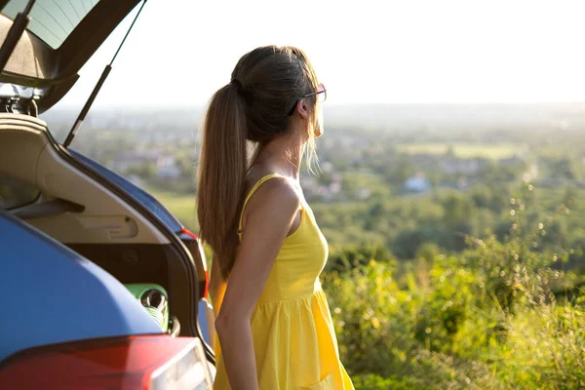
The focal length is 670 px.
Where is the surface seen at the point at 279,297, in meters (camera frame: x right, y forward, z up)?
(-0.03, 1.75, -0.27)

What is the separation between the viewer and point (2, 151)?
2408 mm

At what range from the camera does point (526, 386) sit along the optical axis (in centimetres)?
303

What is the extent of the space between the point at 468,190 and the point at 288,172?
23.1m

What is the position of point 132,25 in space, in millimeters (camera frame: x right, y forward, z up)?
(-520, 2184, 548)

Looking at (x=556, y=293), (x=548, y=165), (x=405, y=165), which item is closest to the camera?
(x=556, y=293)

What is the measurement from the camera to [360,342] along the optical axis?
14.5 ft

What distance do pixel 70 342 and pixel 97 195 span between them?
1.45 m

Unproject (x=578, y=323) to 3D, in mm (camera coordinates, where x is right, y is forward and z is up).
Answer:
(1283, 3023, -575)

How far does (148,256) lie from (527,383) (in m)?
1.81

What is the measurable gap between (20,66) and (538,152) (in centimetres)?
2767

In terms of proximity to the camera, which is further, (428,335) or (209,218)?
(428,335)

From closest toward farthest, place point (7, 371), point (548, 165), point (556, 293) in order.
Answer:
point (7, 371) < point (556, 293) < point (548, 165)

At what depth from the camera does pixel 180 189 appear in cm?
2661

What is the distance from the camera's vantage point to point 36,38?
7.07ft

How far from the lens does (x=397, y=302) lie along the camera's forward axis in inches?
189

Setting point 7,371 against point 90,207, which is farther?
point 90,207

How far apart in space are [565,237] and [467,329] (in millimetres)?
870

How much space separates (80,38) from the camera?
2268mm

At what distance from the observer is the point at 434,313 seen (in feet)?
14.7

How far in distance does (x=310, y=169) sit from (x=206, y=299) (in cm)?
101

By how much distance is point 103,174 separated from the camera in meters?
2.81

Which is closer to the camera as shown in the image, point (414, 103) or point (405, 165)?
point (405, 165)
